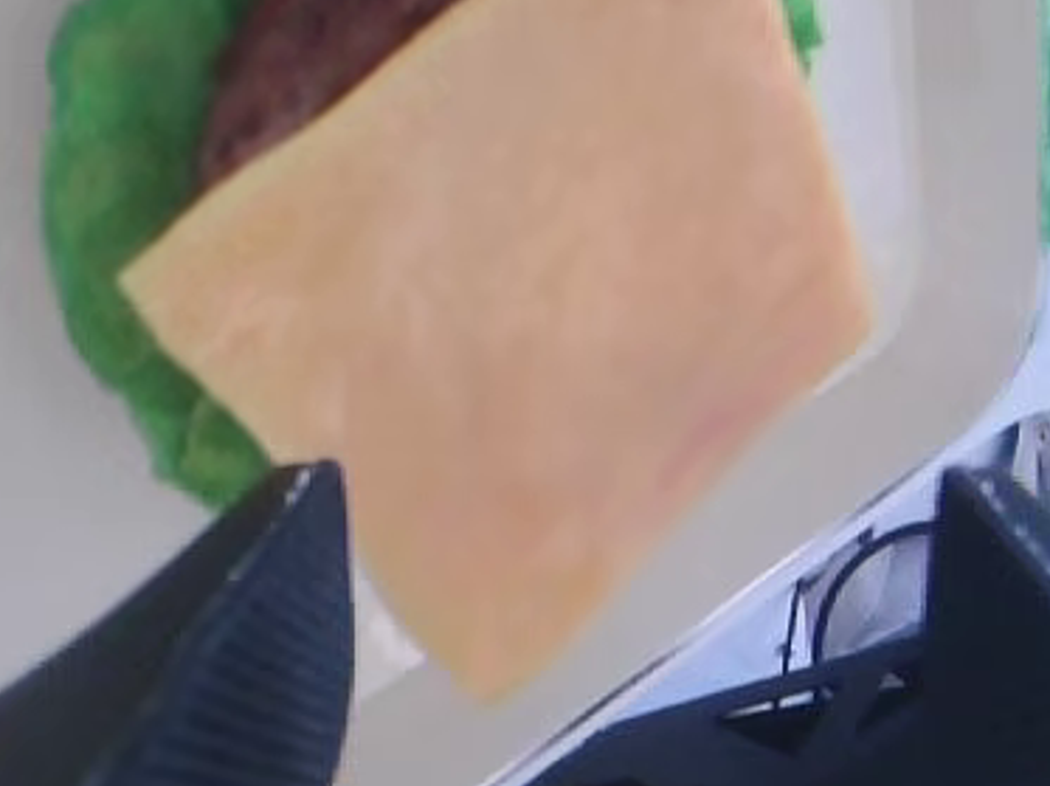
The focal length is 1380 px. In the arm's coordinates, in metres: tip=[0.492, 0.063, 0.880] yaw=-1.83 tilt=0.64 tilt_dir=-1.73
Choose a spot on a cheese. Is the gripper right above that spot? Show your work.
Cheese: at (533, 252)
Going straight down, the gripper lands at: (389, 348)
Gap right in the picture ≈ 0.020 m
Gap up in the picture ≈ 0.007 m
Picture right, in the arm's axes = (cos(yaw), sin(yaw)) = (cos(-1.83), sin(-1.83)) = (-0.256, -0.967)
Picture up, in the arm's axes = (-sin(yaw), cos(yaw)) = (0.967, -0.256)
Move = gap right × picture right + gap up × picture up = 0.020 × (-0.256, -0.967) + 0.007 × (0.967, -0.256) = (0.002, -0.021) m
Goal = tip + move = (0.492, 0.063) + (0.002, -0.021) = (0.494, 0.042) m
Distance to move = √(0.002² + (-0.021)²) = 0.021 m
Lined up (within 0.02 m)? 0.021 ≥ 0.02, so no
